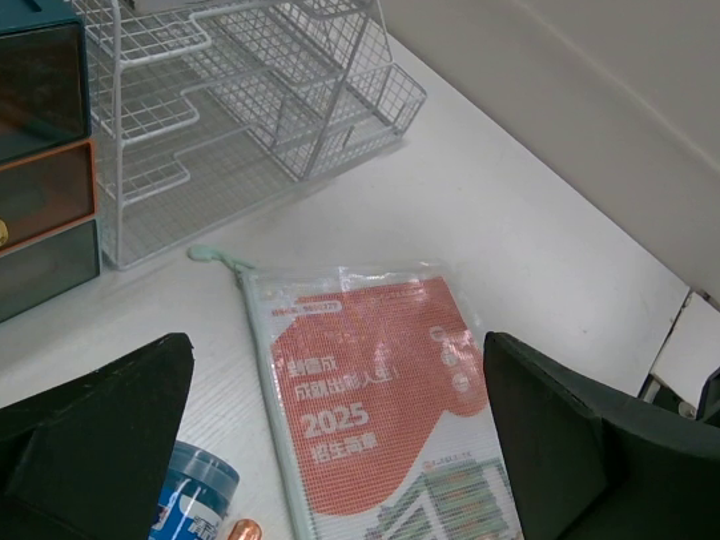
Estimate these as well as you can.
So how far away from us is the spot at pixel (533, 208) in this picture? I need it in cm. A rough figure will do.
Somewhere near 69 centimeters.

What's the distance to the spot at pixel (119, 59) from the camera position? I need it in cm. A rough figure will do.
29 centimeters, roughly.

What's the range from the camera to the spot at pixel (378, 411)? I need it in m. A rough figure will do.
Estimated at 0.45 meters.

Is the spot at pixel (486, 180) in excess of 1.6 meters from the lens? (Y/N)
N

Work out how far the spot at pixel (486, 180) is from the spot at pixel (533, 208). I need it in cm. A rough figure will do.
The distance is about 7 centimeters.

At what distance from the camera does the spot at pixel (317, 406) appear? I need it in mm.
Roughly 430 millimeters from the viewpoint.

